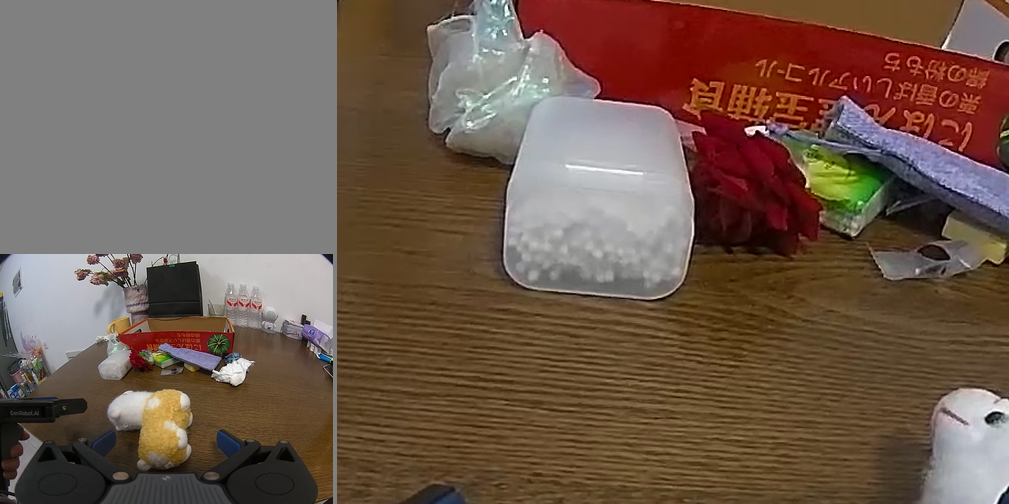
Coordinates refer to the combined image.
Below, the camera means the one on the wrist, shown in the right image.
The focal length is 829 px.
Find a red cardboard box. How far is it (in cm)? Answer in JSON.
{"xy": [825, 76], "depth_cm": 39.8}
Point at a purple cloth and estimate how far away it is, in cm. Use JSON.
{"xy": [966, 187], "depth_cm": 35.2}
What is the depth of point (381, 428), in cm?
22.2
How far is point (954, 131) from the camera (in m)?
0.426
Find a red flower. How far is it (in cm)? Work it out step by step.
Position in the image: (746, 191)
Endpoints: (746, 245), (764, 136)
Size in pixels = √((764 - 746)² + (245 - 136)²) = 110 px
Real size ≈ 4.5 cm
Depth = focal length × real size / size in pixels = 829 × 4.5 / 110 = 33.9 cm
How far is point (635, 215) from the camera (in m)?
0.280
